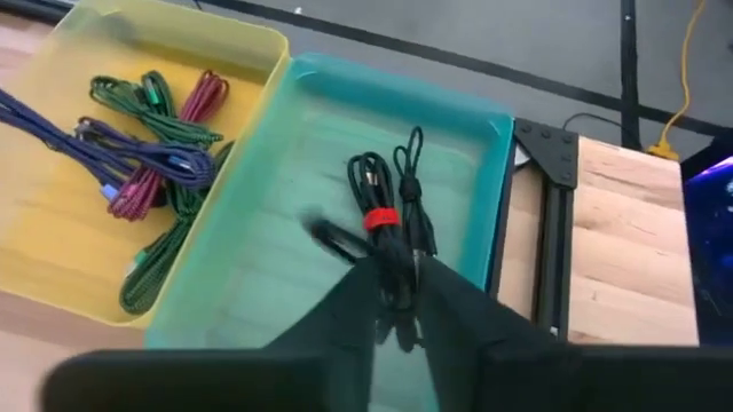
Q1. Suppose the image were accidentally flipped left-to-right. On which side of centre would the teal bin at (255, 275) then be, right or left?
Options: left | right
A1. right

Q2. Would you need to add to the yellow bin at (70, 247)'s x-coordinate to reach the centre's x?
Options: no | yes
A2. yes

